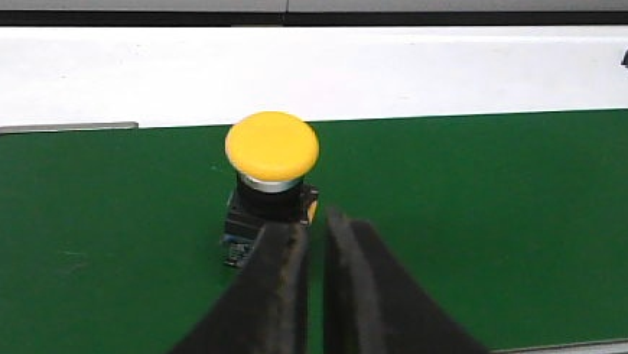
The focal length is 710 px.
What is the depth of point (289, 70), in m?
0.543
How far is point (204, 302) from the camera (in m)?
0.313
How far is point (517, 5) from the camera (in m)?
0.612
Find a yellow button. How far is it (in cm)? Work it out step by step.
Position in the image: (272, 145)
Endpoints: (225, 146), (318, 146)
Span in pixels = 318 - 225 = 93 px
Actual span ~ 3.8 cm
Distance = focal length * actual span / span in pixels = 710 * 3.8 / 93 = 29.0 cm
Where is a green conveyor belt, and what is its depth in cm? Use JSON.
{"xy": [586, 224], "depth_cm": 36.6}
